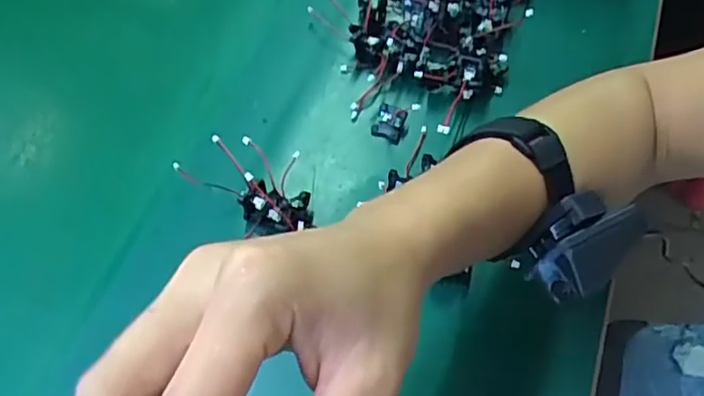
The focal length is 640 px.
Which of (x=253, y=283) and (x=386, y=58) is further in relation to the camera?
(x=386, y=58)

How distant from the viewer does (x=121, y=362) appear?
0.603 ft

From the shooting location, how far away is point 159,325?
0.19 meters

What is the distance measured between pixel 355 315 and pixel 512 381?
0.656 ft

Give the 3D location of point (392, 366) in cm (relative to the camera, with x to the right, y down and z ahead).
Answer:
(1.3, 5.5, 20.5)

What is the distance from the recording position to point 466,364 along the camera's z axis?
1.195 ft

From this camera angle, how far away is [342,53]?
1.707ft

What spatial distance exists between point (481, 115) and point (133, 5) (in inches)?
41.40

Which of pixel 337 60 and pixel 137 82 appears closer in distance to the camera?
pixel 337 60

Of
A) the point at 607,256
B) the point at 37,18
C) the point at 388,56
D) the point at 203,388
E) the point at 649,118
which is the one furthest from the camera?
the point at 37,18

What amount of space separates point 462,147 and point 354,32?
217 mm

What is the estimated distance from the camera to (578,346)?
375 mm

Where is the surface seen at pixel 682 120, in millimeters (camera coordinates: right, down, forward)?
(188, -44, 355)

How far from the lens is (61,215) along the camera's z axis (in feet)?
3.94

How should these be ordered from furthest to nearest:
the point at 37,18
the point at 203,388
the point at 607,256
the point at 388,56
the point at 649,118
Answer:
1. the point at 37,18
2. the point at 388,56
3. the point at 649,118
4. the point at 607,256
5. the point at 203,388

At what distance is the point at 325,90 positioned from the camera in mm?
498

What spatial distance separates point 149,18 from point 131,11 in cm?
4.1

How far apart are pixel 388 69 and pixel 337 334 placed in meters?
0.33

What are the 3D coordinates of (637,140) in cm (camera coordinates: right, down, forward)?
(16.2, -3.3, 35.6)

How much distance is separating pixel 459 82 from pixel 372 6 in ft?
0.36

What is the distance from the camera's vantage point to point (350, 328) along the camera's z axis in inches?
7.86

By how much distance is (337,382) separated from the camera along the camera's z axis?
0.20 m
